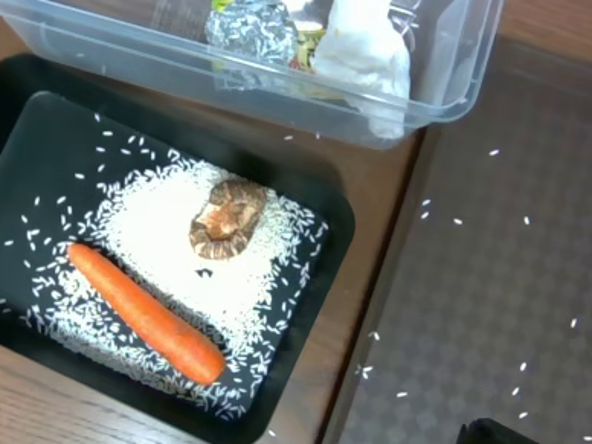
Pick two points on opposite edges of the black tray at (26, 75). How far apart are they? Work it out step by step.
Physical size ≈ 20.4 cm
Edges: (67, 375), (183, 122)
Size in the image = √((183 − 67)² + (375 − 122)²) = 278 px
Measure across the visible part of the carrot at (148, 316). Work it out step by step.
Physical size ≈ 13.9 cm
Edges: (68, 248), (218, 376)
Size in the image = √((218 − 68)² + (376 − 248)²) = 197 px
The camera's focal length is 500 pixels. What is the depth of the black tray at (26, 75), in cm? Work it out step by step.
Distance = focal length × physical size / size in the image = 500 × 20.4 / 278 = 36.7 cm
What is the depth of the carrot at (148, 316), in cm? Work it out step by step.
Distance = focal length × physical size / size in the image = 500 × 13.9 / 197 = 35.3 cm
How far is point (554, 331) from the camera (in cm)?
36.0
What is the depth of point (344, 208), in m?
0.368
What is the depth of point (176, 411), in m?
0.357
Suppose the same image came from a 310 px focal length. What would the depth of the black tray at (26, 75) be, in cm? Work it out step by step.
Distance = focal length × physical size / size in the image = 310 × 20.4 / 278 = 22.7 cm
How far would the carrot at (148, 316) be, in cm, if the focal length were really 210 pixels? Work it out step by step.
Distance = focal length × physical size / size in the image = 210 × 13.9 / 197 = 14.8 cm
